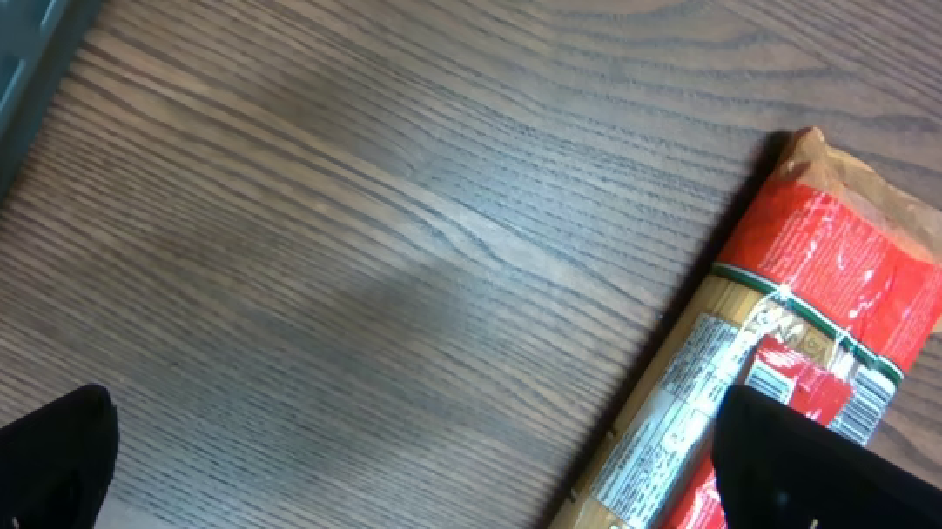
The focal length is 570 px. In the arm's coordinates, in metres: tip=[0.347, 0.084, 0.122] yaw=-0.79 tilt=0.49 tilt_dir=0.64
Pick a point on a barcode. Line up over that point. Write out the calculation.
Barcode: pixel (780, 383)
Spot straight below the gripper: (379, 310)
Error right in the image ≈ 0.143 m
Error up in the image ≈ -0.022 m
Image right, in the arm's axes = (cos(yaw), sin(yaw)) = (cos(-0.79), sin(-0.79)) = (0.704, -0.710)
Image up, in the arm's axes = (-sin(yaw), cos(yaw)) = (0.710, 0.704)
Move = error right × image right + error up × image up = 0.143 × (0.704, -0.710) + (-0.022) × (0.710, 0.704) = (0.085, -0.117) m
Target = tip + move = (0.347, 0.084) + (0.085, -0.117) = (0.432, -0.033) m
Length of the move = √(0.085² + (-0.117)²) = 0.145 m
Lined up already (within 0.02 m)? 0.145 ≥ 0.02, so no
